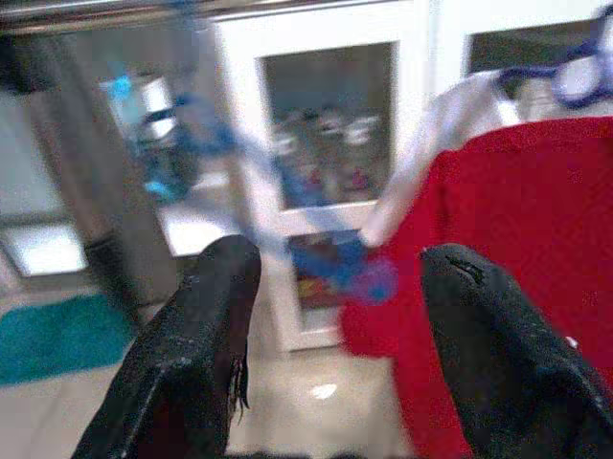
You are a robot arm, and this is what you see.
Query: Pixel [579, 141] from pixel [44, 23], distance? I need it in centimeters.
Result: 36.6 centimeters.
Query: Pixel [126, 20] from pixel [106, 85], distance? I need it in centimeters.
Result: 90.6 centimeters.
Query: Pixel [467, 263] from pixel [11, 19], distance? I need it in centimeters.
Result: 27.7 centimeters.
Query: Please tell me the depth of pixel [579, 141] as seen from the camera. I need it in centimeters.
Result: 28.7 centimeters.
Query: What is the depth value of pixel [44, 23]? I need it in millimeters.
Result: 222 millimeters.
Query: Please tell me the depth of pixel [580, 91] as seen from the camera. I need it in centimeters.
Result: 28.6 centimeters.
